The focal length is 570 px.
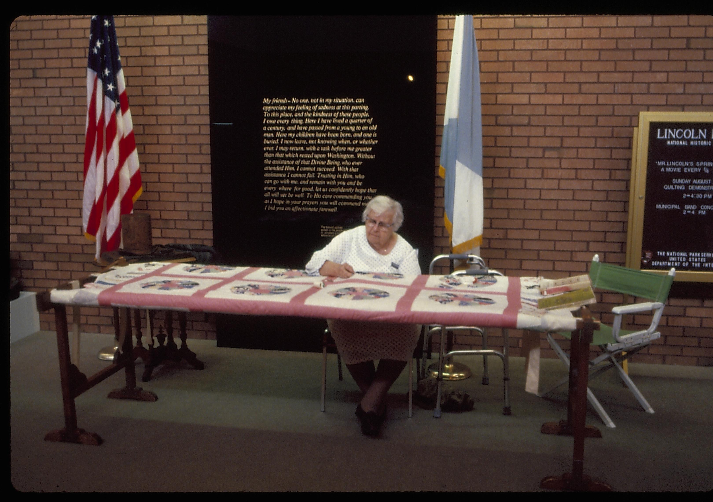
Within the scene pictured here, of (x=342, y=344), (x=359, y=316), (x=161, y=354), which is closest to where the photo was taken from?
(x=359, y=316)

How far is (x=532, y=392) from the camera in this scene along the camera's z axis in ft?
8.62

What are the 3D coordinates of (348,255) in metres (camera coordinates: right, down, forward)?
(-0.05, 0.03, 3.53)

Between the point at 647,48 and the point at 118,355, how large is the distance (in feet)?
13.3

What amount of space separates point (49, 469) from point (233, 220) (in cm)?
222

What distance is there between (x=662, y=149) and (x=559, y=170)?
0.69 m

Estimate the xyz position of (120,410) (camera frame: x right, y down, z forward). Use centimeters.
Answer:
(-141, 95, 339)

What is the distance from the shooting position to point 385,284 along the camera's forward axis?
9.75 feet

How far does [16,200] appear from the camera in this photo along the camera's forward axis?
490 cm

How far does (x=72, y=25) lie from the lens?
4605mm

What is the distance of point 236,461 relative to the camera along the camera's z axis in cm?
281

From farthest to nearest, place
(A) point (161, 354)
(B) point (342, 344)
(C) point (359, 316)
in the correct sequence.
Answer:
(A) point (161, 354)
(B) point (342, 344)
(C) point (359, 316)

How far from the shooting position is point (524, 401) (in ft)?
11.7

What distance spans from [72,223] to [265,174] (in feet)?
6.00

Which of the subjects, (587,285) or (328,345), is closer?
(587,285)

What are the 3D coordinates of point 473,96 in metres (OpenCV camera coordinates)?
(0.79, -1.05, 3.85)

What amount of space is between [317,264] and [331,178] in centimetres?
117

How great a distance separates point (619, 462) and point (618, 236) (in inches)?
74.9

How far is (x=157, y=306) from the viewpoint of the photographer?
2.66 metres

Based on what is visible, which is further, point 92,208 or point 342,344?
point 92,208

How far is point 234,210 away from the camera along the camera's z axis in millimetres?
4445

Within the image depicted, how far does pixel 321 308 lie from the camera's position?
99.6 inches

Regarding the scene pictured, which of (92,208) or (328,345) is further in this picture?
(92,208)
